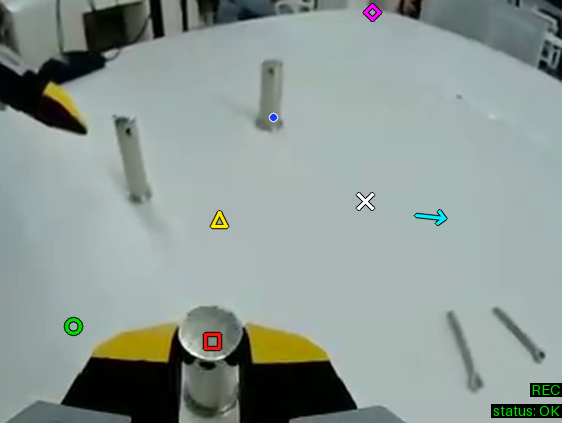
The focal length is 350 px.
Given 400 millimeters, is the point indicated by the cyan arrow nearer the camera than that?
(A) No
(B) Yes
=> (B) Yes
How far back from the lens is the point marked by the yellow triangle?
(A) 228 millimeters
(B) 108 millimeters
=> (A) 228 millimeters
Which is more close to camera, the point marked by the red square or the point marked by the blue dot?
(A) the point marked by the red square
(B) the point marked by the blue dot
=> (A) the point marked by the red square
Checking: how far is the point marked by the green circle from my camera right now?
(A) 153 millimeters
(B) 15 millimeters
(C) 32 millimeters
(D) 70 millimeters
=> (A) 153 millimeters
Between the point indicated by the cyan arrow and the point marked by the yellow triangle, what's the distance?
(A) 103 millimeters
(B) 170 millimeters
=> (B) 170 millimeters
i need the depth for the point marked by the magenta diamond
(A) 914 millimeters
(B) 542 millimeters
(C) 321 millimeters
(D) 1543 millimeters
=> (A) 914 millimeters
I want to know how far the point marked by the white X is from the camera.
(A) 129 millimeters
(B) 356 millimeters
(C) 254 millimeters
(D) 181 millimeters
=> (C) 254 millimeters
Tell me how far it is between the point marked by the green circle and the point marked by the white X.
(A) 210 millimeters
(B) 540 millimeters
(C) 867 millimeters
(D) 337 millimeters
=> (A) 210 millimeters
